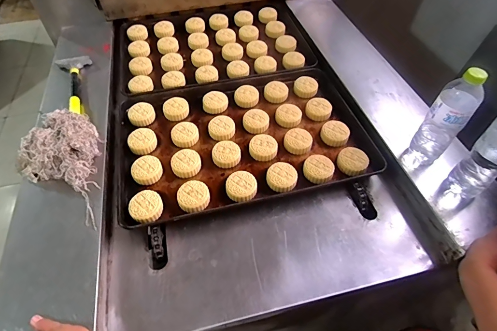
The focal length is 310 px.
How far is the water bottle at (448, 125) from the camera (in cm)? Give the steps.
Endpoints: (482, 68), (407, 171)
Actual size ≈ 25.5 cm
Apparent size = √((482 - 407)² + (171 - 68)²) = 127 px
Distance from the camera = focal length × actual size / apparent size = 310 × 25.5 / 127 = 62.2 cm
